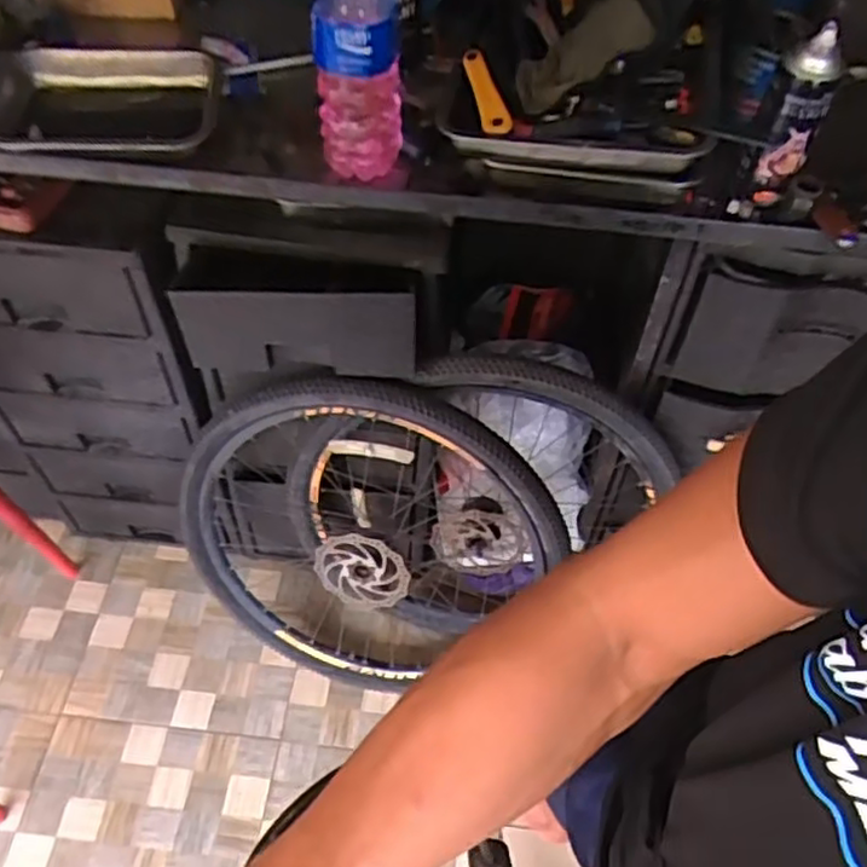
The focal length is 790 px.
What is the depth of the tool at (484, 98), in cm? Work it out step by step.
Opposite edges: (474, 49), (501, 136)
Actual size across the view: about 9.7 cm
Size in the image = sqrt((501 - 474)^2 + (136 - 49)^2) = 91 px
Depth = focal length * actual size / size in the image = 790 * 9.7 / 91 = 84.2 cm
